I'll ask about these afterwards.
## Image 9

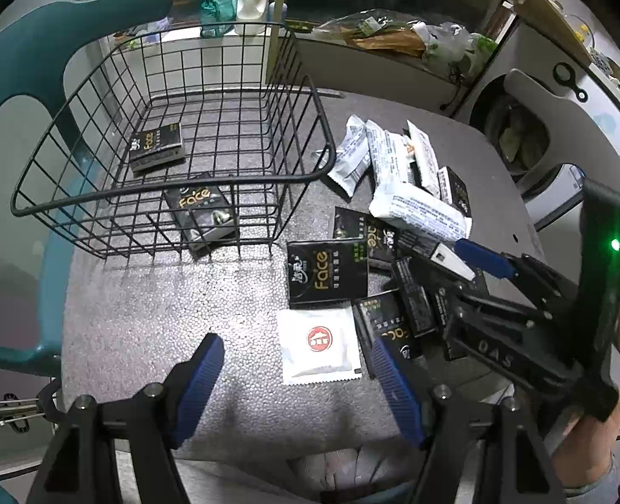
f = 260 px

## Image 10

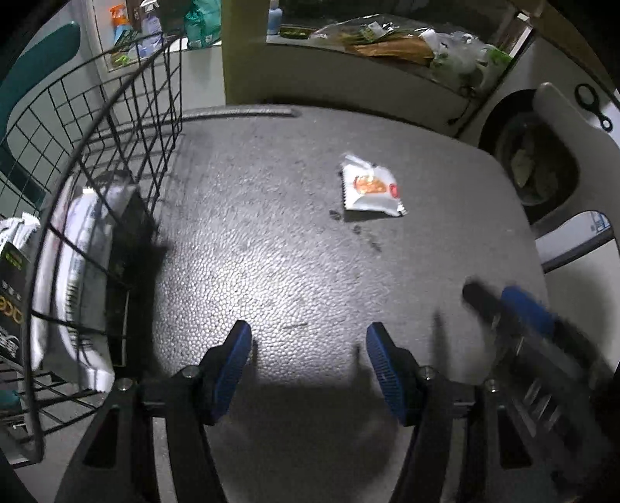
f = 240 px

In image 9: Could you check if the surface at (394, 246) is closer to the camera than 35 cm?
Yes
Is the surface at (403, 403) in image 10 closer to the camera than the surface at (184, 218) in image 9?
Yes
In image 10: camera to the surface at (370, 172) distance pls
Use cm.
Roughly 19.2 cm
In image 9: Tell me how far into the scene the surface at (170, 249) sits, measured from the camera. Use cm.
Roughly 21.8 cm
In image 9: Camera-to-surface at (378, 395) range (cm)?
Roughly 20.3 cm
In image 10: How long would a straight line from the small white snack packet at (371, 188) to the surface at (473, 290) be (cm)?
Roughly 13.4 cm
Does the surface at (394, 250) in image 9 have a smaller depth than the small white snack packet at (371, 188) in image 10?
No
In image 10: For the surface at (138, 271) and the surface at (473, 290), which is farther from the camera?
The surface at (473, 290)
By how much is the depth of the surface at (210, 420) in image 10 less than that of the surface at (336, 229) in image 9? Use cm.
18.5 cm
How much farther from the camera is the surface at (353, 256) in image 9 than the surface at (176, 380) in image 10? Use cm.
14.2 cm
